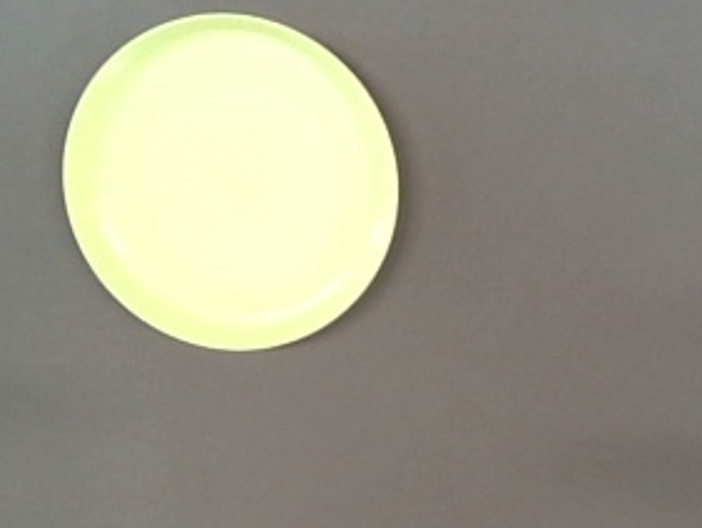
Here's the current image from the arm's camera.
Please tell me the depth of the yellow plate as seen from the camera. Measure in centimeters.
54.1 cm

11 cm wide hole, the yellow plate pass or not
no

